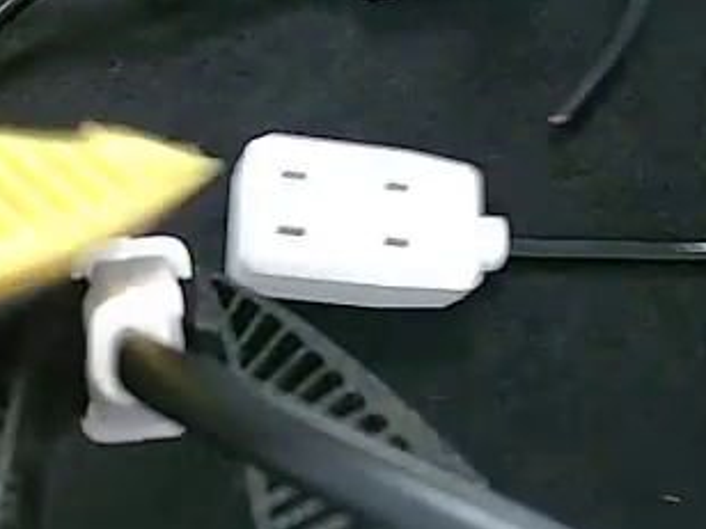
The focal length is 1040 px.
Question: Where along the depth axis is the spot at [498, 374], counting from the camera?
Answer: roughly 225 mm

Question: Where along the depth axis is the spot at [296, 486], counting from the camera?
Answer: roughly 91 mm

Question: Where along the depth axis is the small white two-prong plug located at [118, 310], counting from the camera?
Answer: roughly 115 mm

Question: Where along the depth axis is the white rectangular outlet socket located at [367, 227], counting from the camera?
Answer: roughly 212 mm

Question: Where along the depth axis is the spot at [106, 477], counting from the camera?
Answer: roughly 212 mm

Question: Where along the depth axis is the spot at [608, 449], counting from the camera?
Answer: roughly 223 mm

